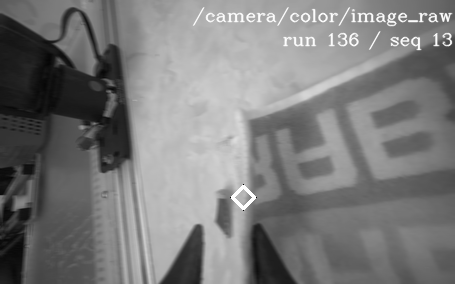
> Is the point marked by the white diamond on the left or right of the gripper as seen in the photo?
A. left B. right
B
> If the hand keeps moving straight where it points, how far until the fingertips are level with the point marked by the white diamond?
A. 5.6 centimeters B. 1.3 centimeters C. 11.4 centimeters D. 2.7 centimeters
D
